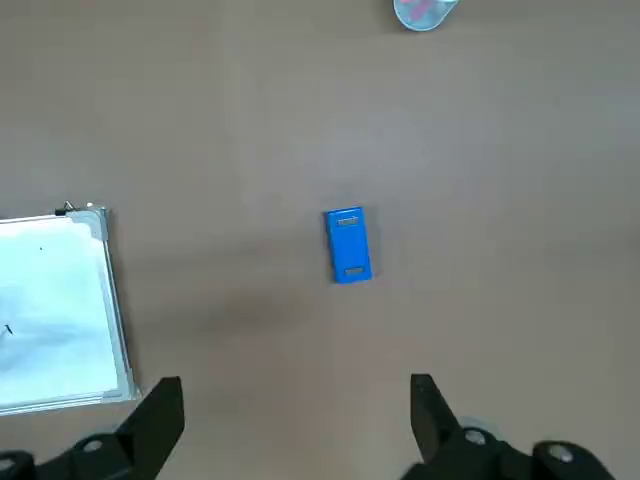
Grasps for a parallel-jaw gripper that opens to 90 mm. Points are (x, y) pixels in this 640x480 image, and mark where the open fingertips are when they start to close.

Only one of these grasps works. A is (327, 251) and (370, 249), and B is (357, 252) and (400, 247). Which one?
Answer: A

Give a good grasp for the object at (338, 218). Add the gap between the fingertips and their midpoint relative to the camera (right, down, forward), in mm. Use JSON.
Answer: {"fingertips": [[324, 248], [372, 241]], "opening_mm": 74, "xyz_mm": [41, 5, 584]}

